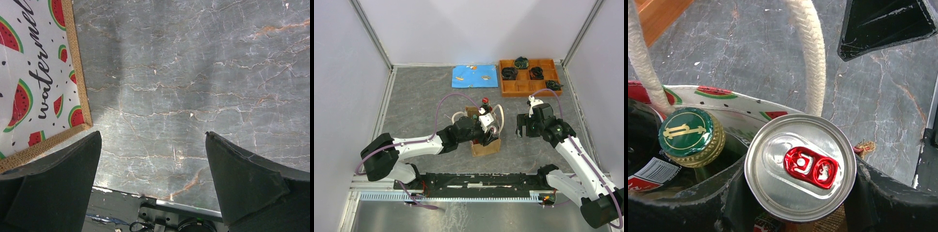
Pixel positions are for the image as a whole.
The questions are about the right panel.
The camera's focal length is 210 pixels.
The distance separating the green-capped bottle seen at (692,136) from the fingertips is 0.074 m.
